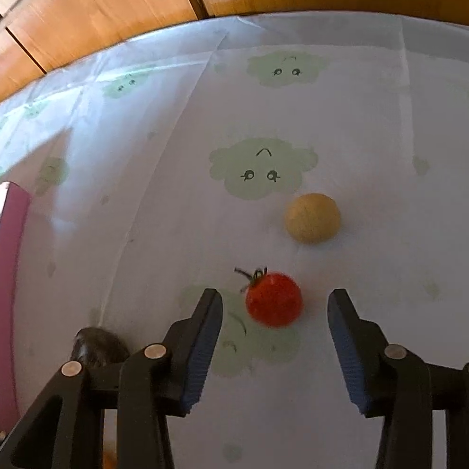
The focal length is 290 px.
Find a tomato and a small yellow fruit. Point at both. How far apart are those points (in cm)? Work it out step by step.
Tomato: pixel (274, 296), depth ~ 12.3 cm
Small yellow fruit: pixel (313, 217), depth ~ 13.4 cm
Gap in the image plane ~ 3.9 cm
Depth gap = 13.4 - 12.3 = 1.1 cm
Total distance = sqrt(gap in the image plane**2 + depth gap**2) = sqrt(3.9**2 + 1.1**2) = 4.1 cm
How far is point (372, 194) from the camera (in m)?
0.153
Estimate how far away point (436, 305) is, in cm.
12.4
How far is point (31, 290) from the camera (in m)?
0.170
